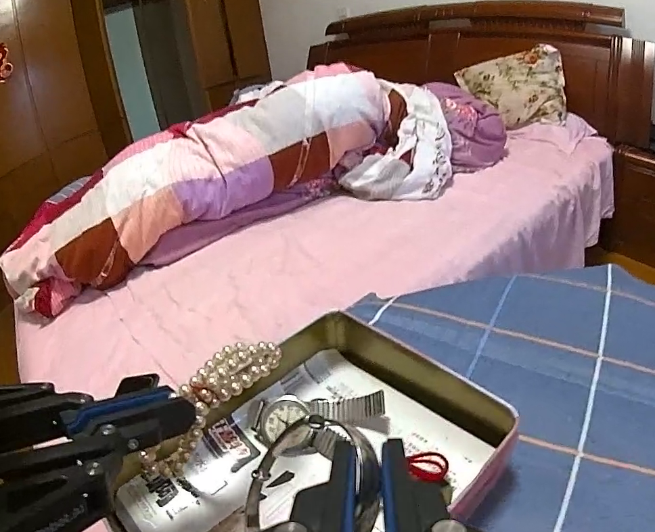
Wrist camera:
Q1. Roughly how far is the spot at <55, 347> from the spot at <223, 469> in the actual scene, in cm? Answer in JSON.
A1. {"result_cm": 69.2}

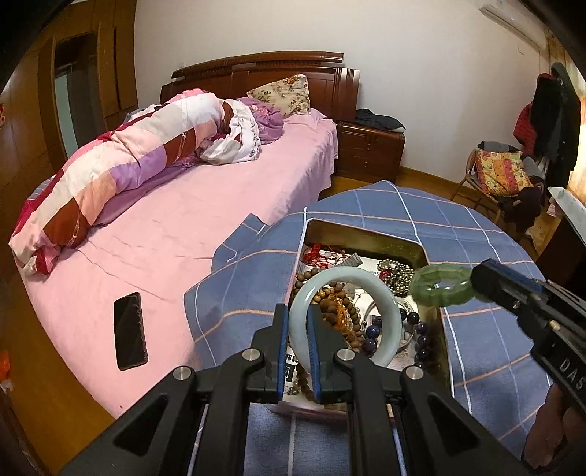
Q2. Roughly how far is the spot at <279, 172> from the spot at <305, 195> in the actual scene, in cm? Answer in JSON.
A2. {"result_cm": 14.9}

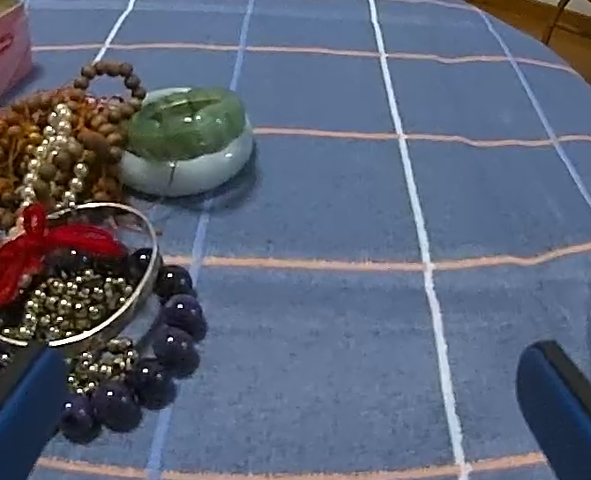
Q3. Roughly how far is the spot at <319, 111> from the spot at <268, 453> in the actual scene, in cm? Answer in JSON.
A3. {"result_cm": 19.1}

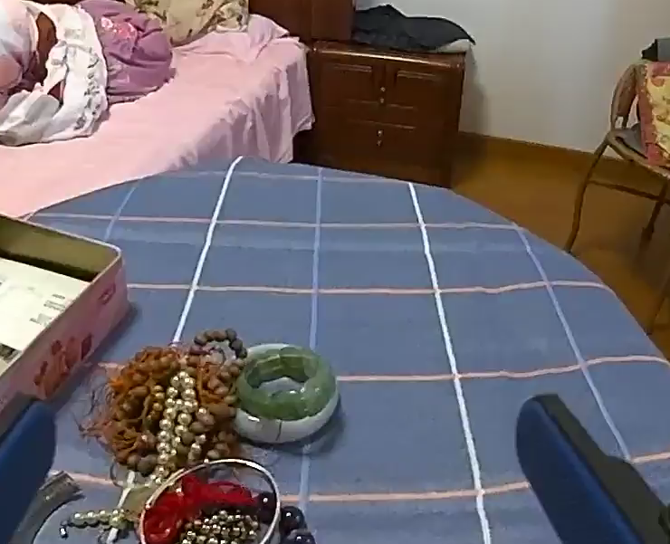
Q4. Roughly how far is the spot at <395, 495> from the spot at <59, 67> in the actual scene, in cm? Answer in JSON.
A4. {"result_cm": 120.2}

